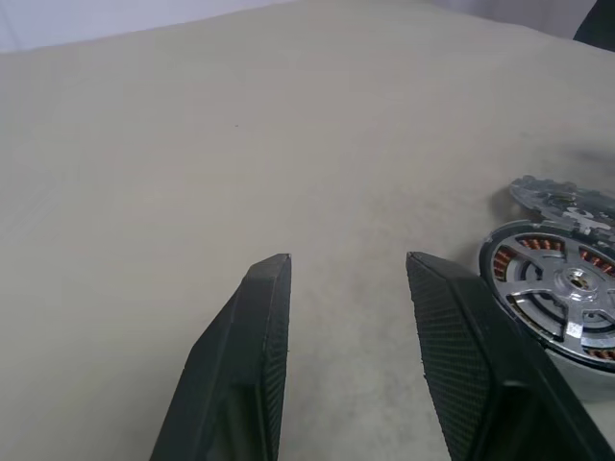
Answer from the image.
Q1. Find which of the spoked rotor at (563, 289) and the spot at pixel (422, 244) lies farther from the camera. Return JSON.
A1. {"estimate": "spot at pixel (422, 244)"}

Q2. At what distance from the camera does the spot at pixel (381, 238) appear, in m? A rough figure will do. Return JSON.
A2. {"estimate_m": 0.22}

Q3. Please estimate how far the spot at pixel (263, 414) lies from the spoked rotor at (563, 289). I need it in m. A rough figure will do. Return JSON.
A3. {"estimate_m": 0.15}

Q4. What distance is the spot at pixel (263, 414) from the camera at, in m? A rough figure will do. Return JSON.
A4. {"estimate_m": 0.06}

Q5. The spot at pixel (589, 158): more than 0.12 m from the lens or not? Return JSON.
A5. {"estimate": true}

